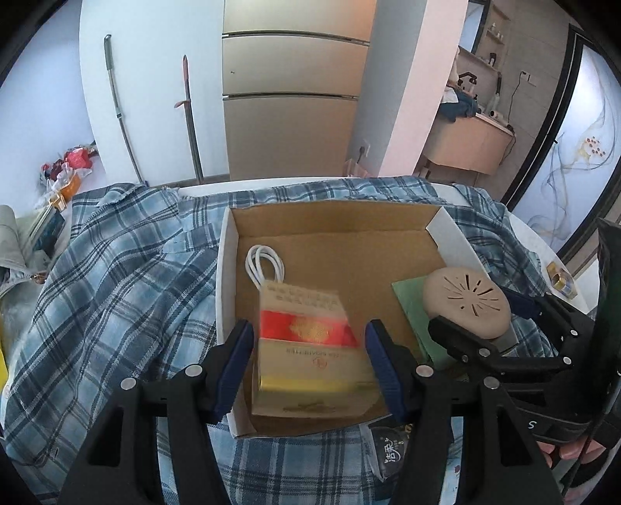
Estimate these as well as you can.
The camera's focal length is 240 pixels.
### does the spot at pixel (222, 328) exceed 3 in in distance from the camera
Yes

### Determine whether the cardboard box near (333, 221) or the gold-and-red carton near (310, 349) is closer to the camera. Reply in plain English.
The gold-and-red carton is closest.

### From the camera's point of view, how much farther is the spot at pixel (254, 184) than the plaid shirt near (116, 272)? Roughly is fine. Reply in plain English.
Close to 6 in.

